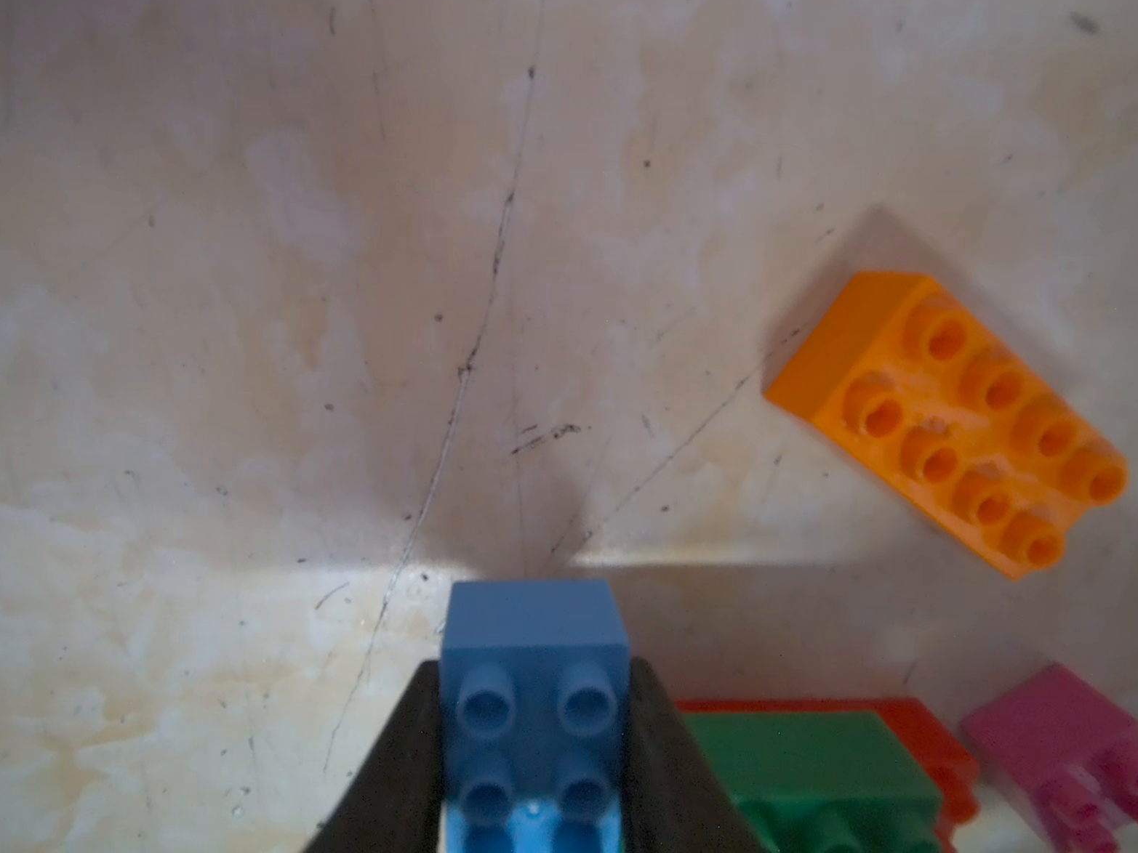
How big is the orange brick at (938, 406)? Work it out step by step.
Physical size ≈ 6.6 cm
Edge pixels: (823, 318), (1081, 515)
Apparent size = √((1081 − 823)² + (515 − 318)²) = 325 px
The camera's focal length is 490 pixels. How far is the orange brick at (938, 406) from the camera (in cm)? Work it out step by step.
Depth = focal length × physical size / apparent size = 490 × 6.6 / 325 = 10.0 cm
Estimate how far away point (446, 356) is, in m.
0.103
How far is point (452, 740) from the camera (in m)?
0.083
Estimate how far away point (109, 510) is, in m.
0.108
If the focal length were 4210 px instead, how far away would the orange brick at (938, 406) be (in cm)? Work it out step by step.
Depth = focal length × physical size / apparent size = 4210 × 6.6 / 325 = 85.5 cm
